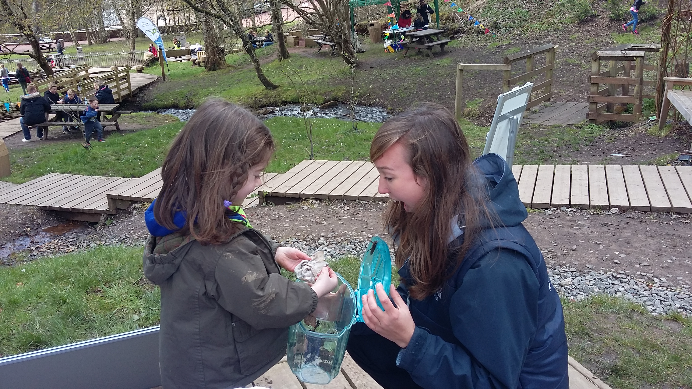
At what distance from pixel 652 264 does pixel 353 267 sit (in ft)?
7.54

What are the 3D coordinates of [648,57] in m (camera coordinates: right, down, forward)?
(7.61, -3.46, 13.54)

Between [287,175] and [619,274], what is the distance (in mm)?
4123

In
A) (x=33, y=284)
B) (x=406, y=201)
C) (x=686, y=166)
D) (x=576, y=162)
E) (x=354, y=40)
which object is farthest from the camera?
(x=354, y=40)

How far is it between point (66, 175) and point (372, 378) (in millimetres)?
9067

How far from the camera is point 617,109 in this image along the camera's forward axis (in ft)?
32.8

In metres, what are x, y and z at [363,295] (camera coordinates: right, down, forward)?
(0.05, 0.30, 1.61)

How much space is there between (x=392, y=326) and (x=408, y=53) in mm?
18963

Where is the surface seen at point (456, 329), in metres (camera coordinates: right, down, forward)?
(0.30, 0.37, 1.47)

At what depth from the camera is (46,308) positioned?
333cm

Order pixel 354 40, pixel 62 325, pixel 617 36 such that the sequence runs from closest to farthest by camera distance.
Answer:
1. pixel 62 325
2. pixel 617 36
3. pixel 354 40

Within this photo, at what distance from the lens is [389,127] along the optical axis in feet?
5.27

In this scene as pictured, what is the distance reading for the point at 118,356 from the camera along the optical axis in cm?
234

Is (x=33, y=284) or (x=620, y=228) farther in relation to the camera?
(x=620, y=228)

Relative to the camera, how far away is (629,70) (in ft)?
32.1

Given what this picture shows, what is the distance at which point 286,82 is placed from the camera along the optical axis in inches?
725

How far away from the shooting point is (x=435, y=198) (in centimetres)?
155

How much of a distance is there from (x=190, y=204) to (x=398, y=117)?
0.69 m

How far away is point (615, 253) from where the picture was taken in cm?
434

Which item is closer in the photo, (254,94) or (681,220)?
(681,220)

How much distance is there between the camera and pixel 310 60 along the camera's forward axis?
70.3ft

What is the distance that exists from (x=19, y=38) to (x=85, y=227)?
17746 millimetres

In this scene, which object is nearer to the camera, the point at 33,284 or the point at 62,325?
the point at 62,325
